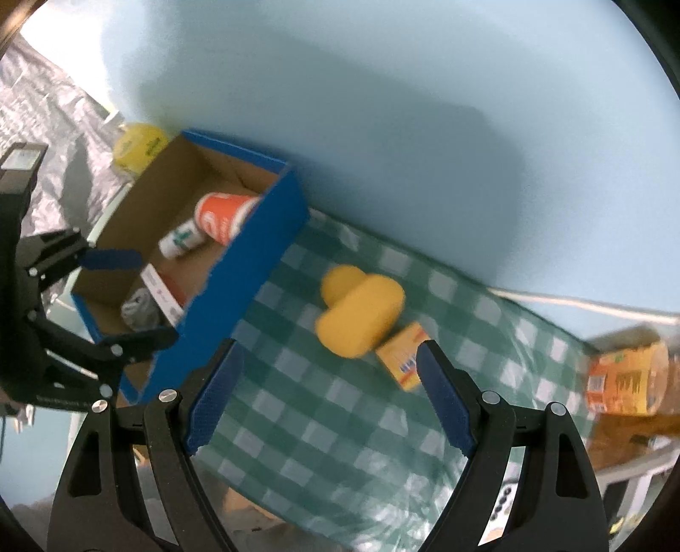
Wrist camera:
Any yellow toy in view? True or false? true
